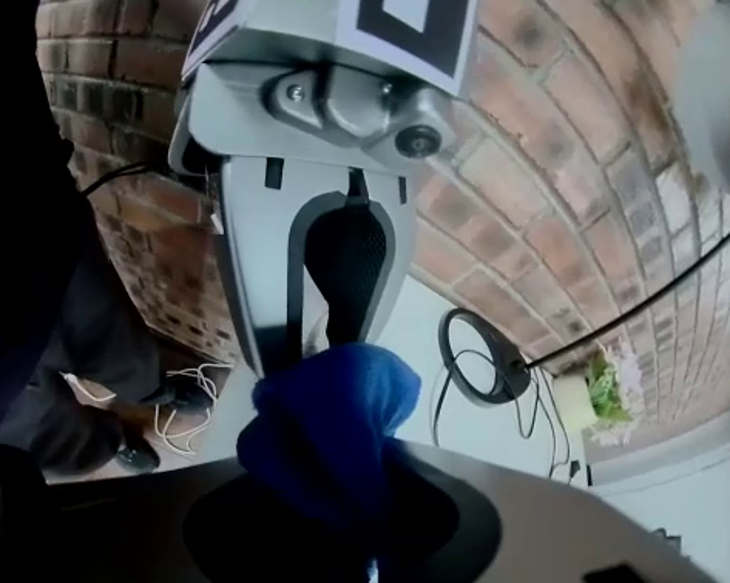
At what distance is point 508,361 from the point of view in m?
0.33

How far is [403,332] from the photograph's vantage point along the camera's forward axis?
25.6 centimetres

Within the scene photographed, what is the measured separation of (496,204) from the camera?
0.24m

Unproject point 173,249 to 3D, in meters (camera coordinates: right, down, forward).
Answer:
(-0.343, -0.086, 0.345)

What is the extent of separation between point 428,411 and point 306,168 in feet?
0.75

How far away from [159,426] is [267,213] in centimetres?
90.3

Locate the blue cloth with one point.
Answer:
[317,421]

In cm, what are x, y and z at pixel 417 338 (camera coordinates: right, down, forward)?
(6.1, 5.4, 26.3)

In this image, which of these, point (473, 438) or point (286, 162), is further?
point (473, 438)

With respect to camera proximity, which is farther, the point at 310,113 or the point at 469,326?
the point at 469,326

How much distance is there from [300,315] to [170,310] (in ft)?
2.11

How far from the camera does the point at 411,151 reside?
0.09m

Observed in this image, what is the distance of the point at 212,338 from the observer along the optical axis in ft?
1.89

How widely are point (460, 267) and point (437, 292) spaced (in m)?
0.05

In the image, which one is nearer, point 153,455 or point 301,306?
point 301,306

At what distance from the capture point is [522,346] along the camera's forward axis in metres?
0.41

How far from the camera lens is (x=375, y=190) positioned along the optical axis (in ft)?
0.34

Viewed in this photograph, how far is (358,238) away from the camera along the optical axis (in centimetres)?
12.5
